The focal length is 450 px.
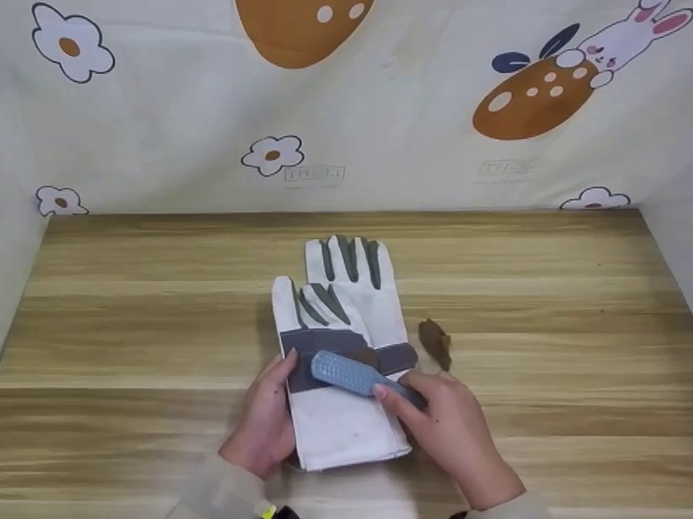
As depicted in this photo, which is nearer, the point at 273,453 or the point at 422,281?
the point at 273,453

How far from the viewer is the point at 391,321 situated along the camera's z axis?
664mm

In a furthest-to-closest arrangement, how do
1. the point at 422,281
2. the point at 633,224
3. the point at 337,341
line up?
1. the point at 633,224
2. the point at 422,281
3. the point at 337,341

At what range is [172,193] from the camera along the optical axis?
0.687 metres

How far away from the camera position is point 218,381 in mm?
602

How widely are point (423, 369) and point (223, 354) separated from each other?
11.09 inches

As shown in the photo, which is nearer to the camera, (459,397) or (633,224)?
(459,397)

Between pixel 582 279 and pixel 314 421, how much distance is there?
1.572 feet

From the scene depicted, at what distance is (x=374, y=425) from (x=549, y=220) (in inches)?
19.08

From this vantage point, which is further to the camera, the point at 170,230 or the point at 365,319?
the point at 170,230

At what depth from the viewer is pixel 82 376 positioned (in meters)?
0.578

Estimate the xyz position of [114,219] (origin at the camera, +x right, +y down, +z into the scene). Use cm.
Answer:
(-40.2, -7.0, 72.8)

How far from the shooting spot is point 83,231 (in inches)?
27.72

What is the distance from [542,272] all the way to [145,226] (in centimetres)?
64.4

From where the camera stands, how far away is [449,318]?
683 millimetres

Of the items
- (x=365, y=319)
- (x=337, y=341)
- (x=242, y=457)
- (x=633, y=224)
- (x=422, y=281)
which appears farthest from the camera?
(x=633, y=224)

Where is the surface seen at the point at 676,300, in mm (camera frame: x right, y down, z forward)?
(472, 61, 735)

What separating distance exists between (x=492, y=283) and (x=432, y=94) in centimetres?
30.4

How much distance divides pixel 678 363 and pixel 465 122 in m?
0.437

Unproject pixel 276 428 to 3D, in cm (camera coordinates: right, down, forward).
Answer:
(-7.5, 18.1, 46.9)

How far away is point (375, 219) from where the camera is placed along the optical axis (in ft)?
2.551

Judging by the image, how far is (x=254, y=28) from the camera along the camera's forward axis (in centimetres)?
42.8

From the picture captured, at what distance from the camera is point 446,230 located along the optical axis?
0.767 meters
